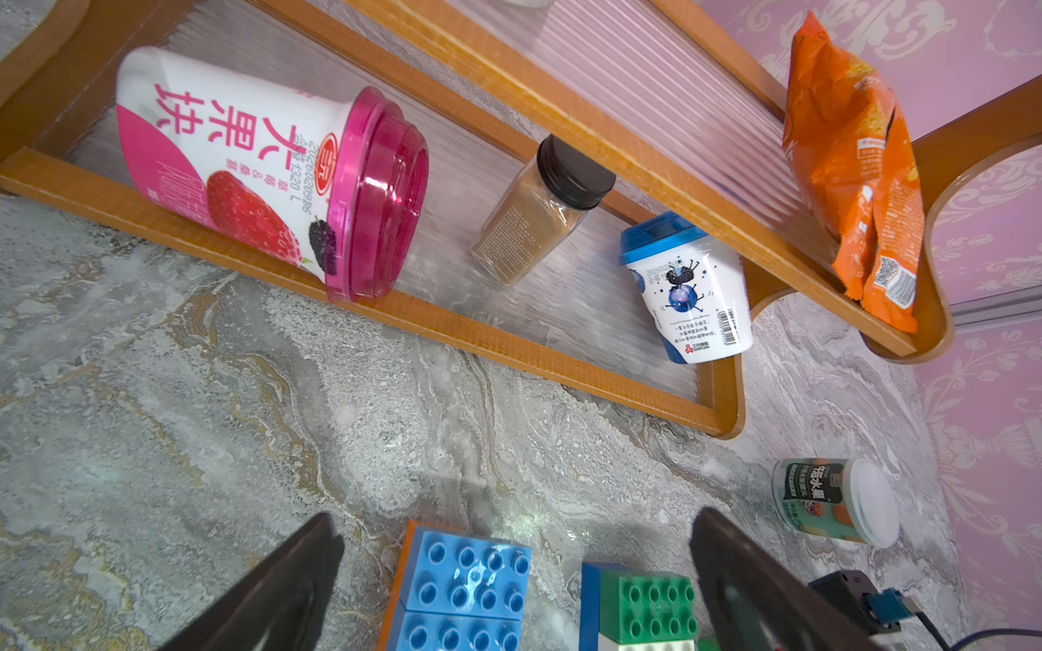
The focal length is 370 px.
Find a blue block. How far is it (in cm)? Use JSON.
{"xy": [464, 575], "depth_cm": 18.6}
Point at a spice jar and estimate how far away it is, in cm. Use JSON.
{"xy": [562, 184], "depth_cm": 18.6}
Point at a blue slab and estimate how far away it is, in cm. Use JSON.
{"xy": [591, 568], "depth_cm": 25.1}
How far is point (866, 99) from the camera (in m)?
0.183
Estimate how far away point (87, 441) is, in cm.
16.5
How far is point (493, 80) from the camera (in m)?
0.124
